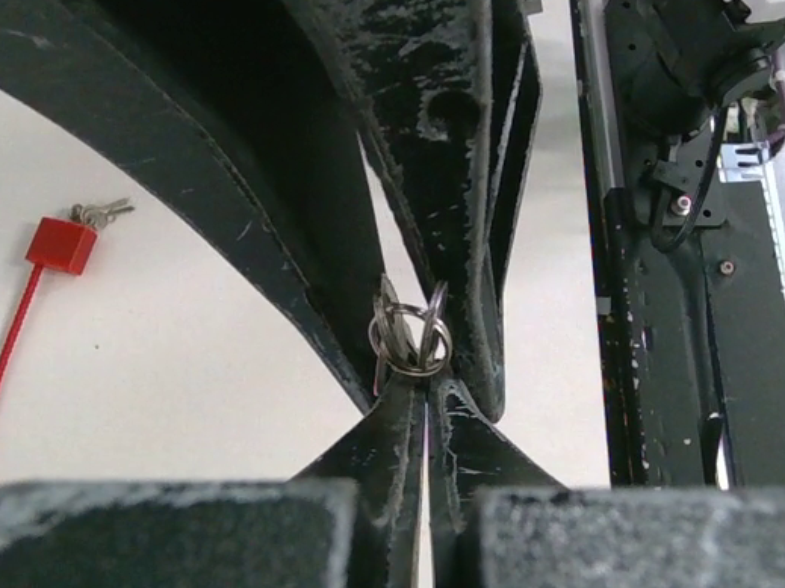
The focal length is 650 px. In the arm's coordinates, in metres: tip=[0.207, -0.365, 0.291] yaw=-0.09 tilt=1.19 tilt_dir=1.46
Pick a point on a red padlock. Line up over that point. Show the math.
Red padlock: pixel (64, 245)
Spot straight below the gripper: (425, 370)
Offset right in the image ≈ -0.223 m
Offset up in the image ≈ 0.130 m
Image right, in the arm's axes = (cos(yaw), sin(yaw)) = (cos(-0.09), sin(-0.09)) = (0.996, -0.090)
Image up, in the arm's axes = (-sin(yaw), cos(yaw)) = (0.090, 0.996)
Move = offset right × image right + offset up × image up = -0.223 × (0.996, -0.090) + 0.130 × (0.090, 0.996) = (-0.210, 0.150) m
Goal = tip + move = (0.207, -0.365) + (-0.210, 0.150) = (-0.003, -0.215) m
Length of the move = √((-0.210)² + 0.150²) = 0.258 m
Lined up already (within 0.02 m)? 0.258 ≥ 0.02, so no
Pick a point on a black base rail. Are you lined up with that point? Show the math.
Black base rail: pixel (698, 309)
Spot straight below the gripper: (425, 370)
Offset right in the image ≈ 0.209 m
Offset up in the image ≈ 0.100 m
Image right, in the arm's axes = (cos(yaw), sin(yaw)) = (cos(-0.09), sin(-0.09)) = (0.996, -0.090)
Image up, in the arm's axes = (-sin(yaw), cos(yaw)) = (0.090, 0.996)
Move = offset right × image right + offset up × image up = 0.209 × (0.996, -0.090) + 0.100 × (0.090, 0.996) = (0.217, 0.081) m
Goal = tip + move = (0.207, -0.365) + (0.217, 0.081) = (0.424, -0.284) m
Length of the move = √(0.217² + 0.081²) = 0.232 m
Lined up (within 0.02 m)? 0.232 ≥ 0.02, so no
